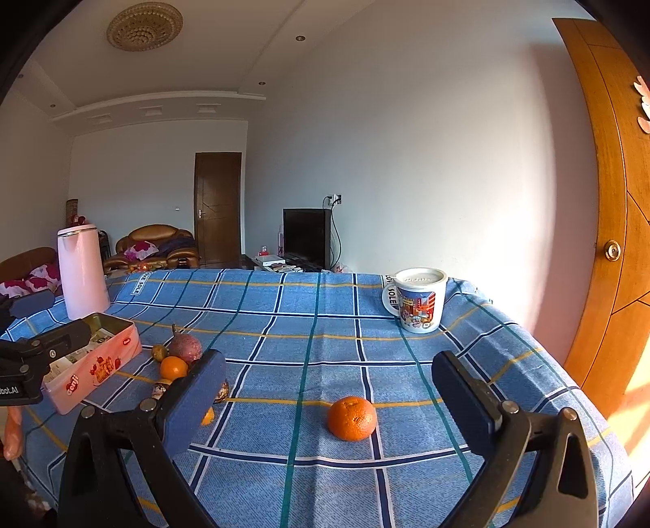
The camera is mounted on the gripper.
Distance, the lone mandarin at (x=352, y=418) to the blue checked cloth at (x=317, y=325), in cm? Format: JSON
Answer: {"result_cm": 25}
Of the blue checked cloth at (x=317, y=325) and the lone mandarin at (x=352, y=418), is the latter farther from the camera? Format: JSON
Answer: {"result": false}
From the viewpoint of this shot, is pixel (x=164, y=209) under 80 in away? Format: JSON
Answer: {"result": false}
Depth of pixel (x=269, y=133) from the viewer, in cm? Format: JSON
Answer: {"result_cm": 298}
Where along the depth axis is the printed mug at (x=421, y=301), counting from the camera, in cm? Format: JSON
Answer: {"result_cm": 39}
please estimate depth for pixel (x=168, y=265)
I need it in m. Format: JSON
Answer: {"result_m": 2.80}
